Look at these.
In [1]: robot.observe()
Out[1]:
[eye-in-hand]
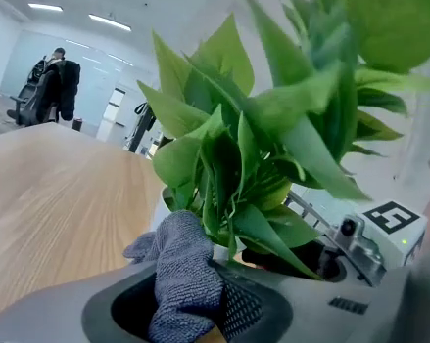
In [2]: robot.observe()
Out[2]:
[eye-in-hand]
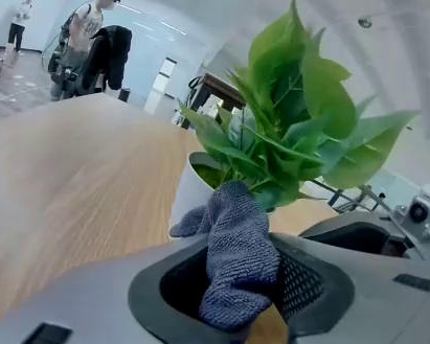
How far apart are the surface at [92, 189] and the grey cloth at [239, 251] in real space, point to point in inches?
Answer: It comes to 8.4 in.
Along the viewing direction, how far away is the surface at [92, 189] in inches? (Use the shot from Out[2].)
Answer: It's roughly 7.6 in from the lens.
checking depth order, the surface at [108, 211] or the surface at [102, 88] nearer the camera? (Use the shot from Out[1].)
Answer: The surface at [108, 211], I think.
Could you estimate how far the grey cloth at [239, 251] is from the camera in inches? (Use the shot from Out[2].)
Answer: Estimated at 2.9 in.
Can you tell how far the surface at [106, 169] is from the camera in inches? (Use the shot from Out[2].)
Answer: Its depth is about 9.3 in.
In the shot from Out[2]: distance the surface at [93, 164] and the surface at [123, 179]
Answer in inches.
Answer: Around 2.3 in.
